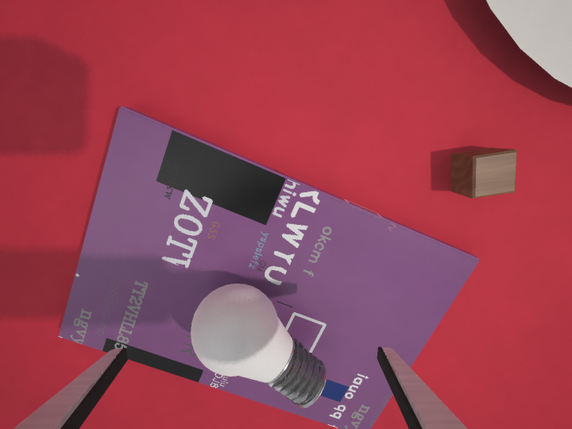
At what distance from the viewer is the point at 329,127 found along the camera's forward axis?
15.6 cm

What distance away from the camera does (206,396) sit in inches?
7.95

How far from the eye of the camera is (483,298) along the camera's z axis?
0.605ft

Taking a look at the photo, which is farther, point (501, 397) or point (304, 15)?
point (501, 397)

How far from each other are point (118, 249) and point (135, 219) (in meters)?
0.020

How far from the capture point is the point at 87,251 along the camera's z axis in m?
0.162

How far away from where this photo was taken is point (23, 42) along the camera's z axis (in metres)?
0.144

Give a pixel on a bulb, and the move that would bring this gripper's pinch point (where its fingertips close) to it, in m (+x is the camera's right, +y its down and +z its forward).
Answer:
(254, 344), offset (-0.001, 0.004, 0.016)

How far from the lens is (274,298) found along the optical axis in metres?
0.171

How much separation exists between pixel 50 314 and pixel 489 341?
11.16 inches

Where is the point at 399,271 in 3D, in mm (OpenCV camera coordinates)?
(65, 33, 168)

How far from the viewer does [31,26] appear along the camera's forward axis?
5.60 inches

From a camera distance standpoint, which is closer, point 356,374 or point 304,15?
point 304,15

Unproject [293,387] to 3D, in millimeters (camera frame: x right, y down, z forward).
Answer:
(4, 87, 147)

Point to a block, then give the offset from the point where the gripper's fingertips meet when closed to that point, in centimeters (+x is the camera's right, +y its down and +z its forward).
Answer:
(483,171), offset (10.9, -7.6, 2.6)

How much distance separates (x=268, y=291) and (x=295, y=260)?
0.025m

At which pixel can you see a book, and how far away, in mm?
(267, 239), 162 mm

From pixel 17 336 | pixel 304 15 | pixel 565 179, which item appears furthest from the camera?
pixel 17 336

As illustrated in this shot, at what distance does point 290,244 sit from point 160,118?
0.096 meters

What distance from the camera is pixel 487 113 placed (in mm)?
155
